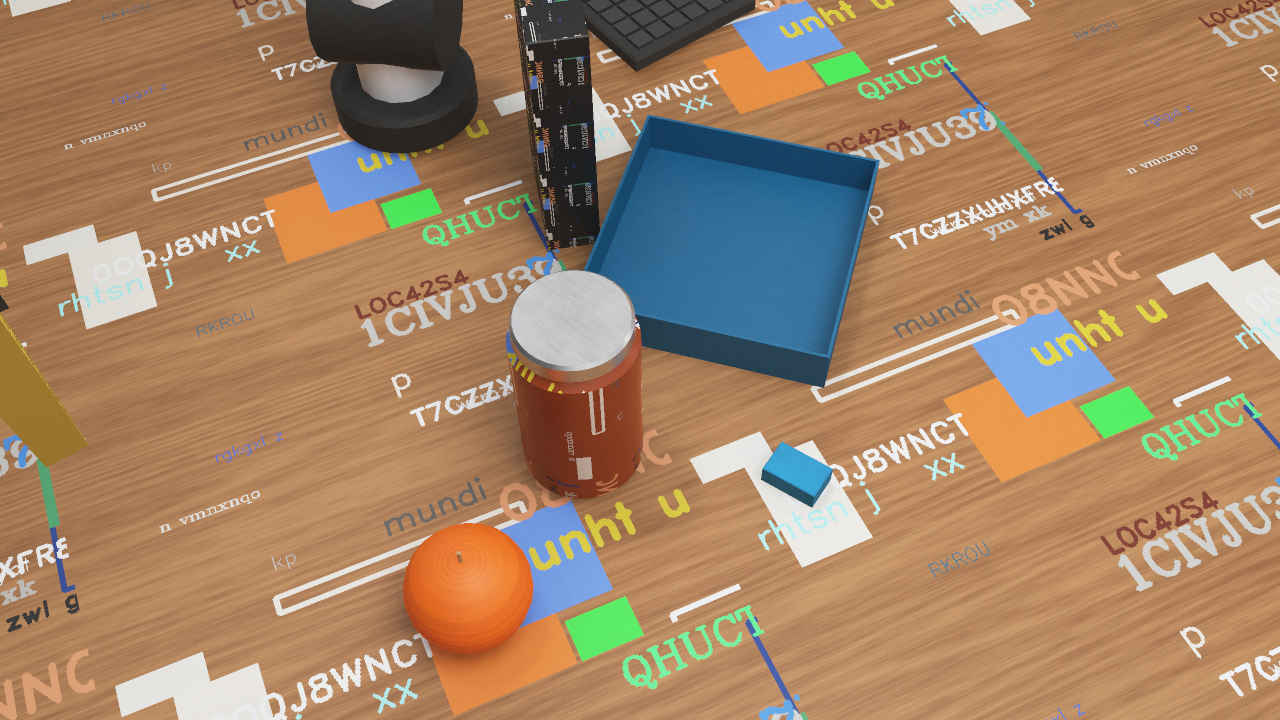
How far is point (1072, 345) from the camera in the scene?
0.878 metres

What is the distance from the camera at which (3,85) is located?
41.20 inches

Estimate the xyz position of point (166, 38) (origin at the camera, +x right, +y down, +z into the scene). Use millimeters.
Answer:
(-409, -277, 1079)

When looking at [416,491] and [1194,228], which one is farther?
[1194,228]

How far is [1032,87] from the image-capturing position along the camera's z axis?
1.031m

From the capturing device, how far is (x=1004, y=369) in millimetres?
867

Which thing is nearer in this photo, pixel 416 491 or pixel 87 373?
pixel 416 491

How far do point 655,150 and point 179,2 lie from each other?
1.513ft

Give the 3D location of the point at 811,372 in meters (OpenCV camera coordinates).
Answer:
(0.117, 0.009, 0.850)

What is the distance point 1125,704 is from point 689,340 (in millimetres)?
354

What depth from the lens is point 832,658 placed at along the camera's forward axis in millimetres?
747

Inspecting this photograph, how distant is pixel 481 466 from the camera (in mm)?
827

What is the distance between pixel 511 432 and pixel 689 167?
272 millimetres

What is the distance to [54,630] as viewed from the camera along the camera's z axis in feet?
2.503

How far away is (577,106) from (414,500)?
0.279 metres

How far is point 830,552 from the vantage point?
78.7cm

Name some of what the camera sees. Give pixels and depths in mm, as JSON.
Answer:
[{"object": "block", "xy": [796, 474], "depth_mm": 802}, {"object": "jar", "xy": [577, 382], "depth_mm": 706}]

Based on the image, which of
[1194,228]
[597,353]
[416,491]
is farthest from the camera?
[1194,228]
